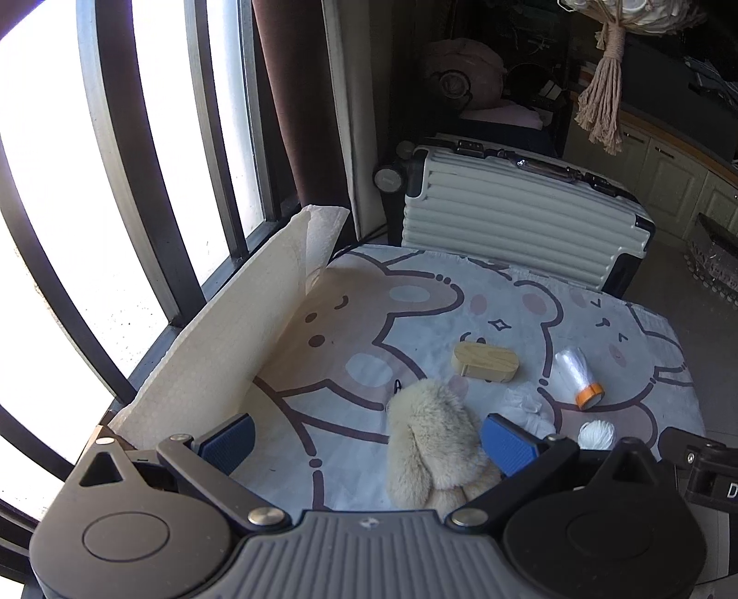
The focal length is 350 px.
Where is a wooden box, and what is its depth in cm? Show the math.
Pixel: (485, 362)
Endpoints: (481, 380), (488, 344)
Span in pixels = sqrt((488 - 481)^2 + (380 - 344)^2) = 37 px
True span ≈ 5.0 cm
Depth = focal length * true span / span in pixels = 350 * 5.0 / 37 = 47.3 cm
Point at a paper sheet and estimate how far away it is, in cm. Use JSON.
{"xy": [217, 341], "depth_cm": 34.8}
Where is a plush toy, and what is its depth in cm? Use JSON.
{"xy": [434, 438], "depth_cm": 32.3}
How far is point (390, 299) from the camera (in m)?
0.556
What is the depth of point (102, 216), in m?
0.287
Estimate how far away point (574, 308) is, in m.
0.543
